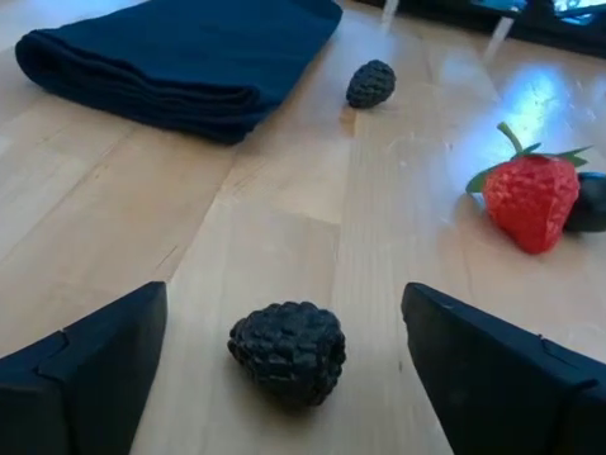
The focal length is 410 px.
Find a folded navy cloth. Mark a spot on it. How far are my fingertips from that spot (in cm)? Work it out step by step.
Where the fingertips would meet: pixel (281, 304), depth ≈ 11.0 cm
Folded navy cloth: pixel (176, 57), depth ≈ 18.9 cm
Forward = object depth - fingertip depth = 18.9 - 11.0 = 7.9 cm
Right of the fingertips ≈ -4.1 cm
Down from the fingertips ≈ -10.0 cm
Straight-line distance = √(forward² + right² + down²) = √(7.9² + (-4.1)² + (-10.0)²) = 13.4 cm
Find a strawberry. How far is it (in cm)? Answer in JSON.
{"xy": [529, 197], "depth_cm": 14.8}
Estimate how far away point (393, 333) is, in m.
0.117
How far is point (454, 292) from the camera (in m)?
0.133
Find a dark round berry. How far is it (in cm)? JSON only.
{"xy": [599, 202], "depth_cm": 15.7}
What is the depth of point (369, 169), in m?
0.180
